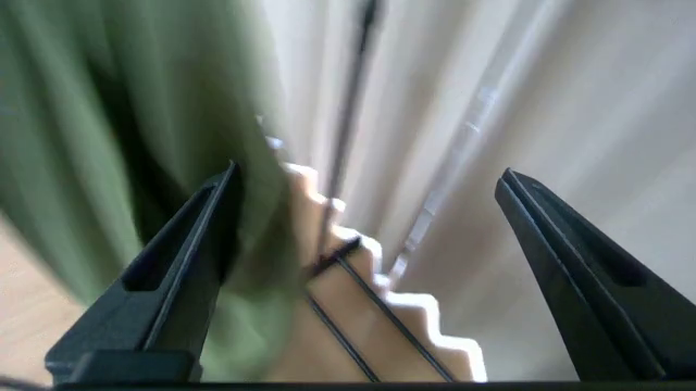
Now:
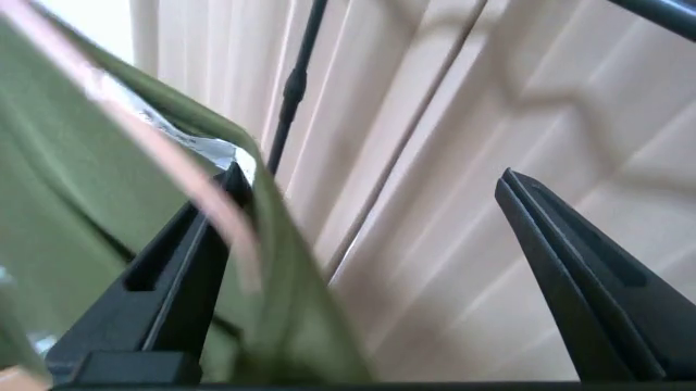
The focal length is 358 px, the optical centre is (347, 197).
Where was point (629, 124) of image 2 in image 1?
out of view
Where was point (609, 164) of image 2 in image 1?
out of view
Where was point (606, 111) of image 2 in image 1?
out of view
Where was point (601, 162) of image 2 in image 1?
out of view
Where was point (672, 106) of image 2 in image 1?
out of view
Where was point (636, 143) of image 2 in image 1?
out of view
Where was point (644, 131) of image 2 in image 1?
out of view
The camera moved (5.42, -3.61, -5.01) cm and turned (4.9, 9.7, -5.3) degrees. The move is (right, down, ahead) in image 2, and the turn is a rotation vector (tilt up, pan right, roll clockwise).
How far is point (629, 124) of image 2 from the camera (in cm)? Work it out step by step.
Match in image 1: out of view, so can't triangulate
Depth: about 43.1 cm
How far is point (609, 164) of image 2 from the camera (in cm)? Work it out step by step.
Match in image 1: out of view, so can't triangulate
Depth: about 45.9 cm
